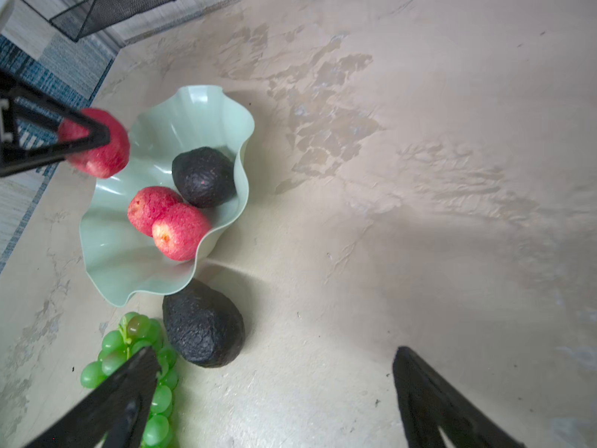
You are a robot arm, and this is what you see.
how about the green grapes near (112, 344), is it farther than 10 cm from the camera yes
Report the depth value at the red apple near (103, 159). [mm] 217 mm
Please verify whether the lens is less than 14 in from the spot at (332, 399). yes
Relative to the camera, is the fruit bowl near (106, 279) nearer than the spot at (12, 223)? yes
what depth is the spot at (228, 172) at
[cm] 24.3 cm
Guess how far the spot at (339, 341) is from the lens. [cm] 19.7 cm
